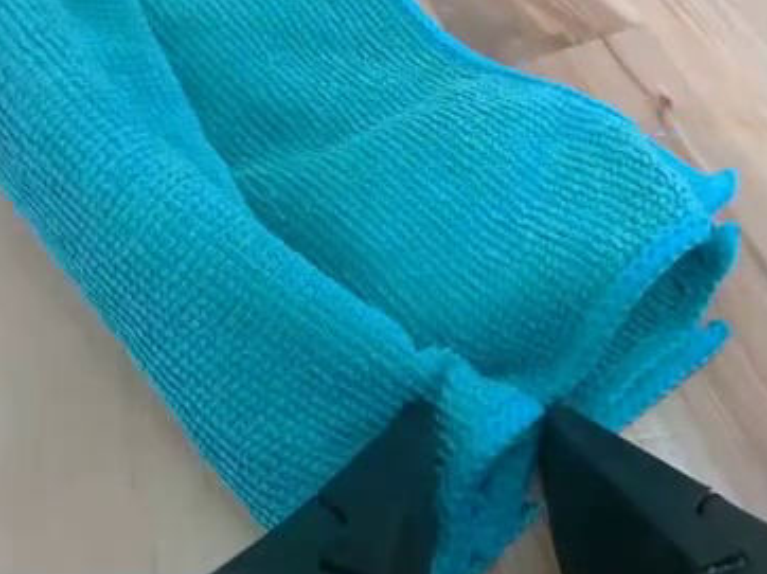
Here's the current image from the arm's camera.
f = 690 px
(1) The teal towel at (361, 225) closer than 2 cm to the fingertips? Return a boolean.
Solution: false
